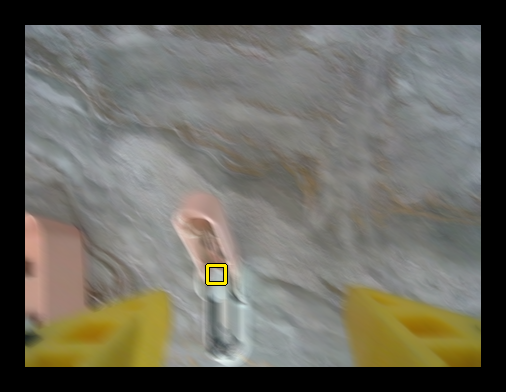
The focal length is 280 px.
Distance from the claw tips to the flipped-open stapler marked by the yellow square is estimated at 8.3 cm.
